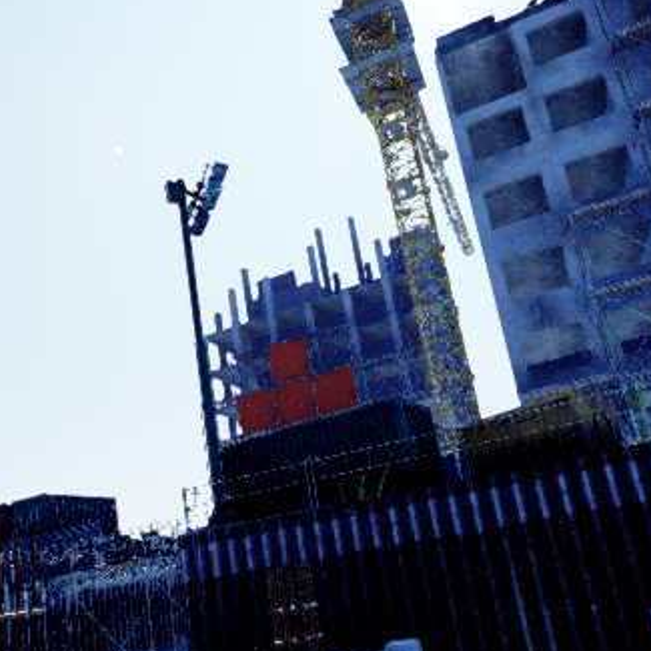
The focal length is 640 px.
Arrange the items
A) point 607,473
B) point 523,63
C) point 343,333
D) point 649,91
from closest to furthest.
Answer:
1. point 607,473
2. point 649,91
3. point 523,63
4. point 343,333

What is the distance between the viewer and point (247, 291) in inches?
2804

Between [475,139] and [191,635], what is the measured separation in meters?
30.9

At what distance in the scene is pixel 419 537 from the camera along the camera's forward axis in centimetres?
1485

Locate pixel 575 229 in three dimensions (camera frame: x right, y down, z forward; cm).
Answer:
(1208, -441, 3189)

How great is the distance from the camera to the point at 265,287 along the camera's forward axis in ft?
216

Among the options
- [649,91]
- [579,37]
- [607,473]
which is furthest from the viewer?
[579,37]

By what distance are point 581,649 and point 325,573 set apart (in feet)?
19.8

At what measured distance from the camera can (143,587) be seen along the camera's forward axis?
33149 mm

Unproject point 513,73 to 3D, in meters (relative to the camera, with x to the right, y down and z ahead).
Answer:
(10.92, -14.29, 39.49)

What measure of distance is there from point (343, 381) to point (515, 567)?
4380cm

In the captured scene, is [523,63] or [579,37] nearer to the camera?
[523,63]

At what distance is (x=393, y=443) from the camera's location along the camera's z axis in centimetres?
1682

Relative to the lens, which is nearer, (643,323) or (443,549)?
(443,549)

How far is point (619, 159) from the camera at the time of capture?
113ft

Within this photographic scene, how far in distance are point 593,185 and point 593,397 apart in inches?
942

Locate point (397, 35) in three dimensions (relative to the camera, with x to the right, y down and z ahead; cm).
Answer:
(590, -2326, 5604)

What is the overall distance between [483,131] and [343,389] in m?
27.0

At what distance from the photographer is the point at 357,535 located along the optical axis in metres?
15.4

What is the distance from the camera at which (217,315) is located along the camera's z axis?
7171cm

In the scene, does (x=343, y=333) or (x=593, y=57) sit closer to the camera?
(x=593, y=57)

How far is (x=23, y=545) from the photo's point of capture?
3317 cm

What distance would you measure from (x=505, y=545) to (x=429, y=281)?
153 ft
